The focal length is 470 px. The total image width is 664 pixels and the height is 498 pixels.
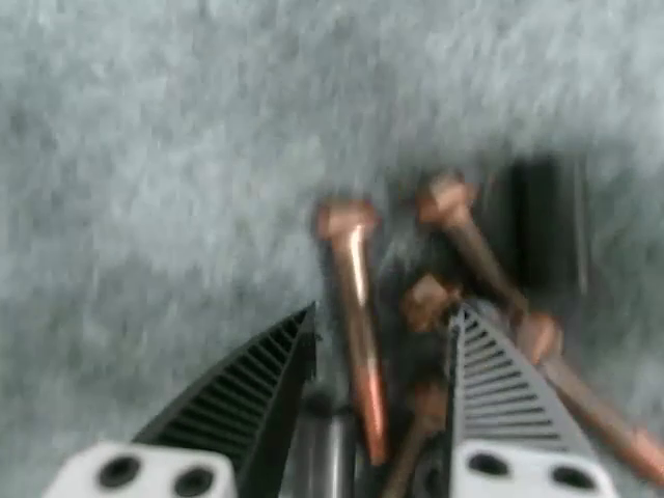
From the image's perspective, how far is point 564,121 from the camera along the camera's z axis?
0.414 feet

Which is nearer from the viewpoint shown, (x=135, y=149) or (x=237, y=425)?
(x=237, y=425)

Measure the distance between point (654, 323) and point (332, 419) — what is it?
89mm

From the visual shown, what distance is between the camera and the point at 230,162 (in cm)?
13.6

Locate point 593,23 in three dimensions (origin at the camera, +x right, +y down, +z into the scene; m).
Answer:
(0.070, -0.060, 0.125)

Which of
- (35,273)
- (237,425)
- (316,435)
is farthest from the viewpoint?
(35,273)

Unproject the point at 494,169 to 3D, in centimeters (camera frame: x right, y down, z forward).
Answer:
(4.4, -2.2, 12.8)

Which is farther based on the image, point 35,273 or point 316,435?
point 35,273

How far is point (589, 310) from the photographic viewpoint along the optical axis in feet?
0.42

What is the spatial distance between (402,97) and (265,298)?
6.9 cm

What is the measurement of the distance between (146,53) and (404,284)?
0.330 ft

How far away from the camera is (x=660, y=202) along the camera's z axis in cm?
12.4

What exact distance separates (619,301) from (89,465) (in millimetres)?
128

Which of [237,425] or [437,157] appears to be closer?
[237,425]

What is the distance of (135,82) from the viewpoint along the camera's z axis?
138mm

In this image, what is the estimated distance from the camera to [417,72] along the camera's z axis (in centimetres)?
13.0

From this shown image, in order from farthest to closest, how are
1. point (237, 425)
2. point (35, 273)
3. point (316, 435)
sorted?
point (35, 273) > point (316, 435) > point (237, 425)

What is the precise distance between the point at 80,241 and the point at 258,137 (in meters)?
0.06

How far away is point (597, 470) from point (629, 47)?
10.9 centimetres

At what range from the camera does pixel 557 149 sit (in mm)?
127

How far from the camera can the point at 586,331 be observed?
127mm

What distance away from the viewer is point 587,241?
0.12m

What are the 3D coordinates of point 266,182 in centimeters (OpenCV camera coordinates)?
(-1.9, -2.0, 13.5)
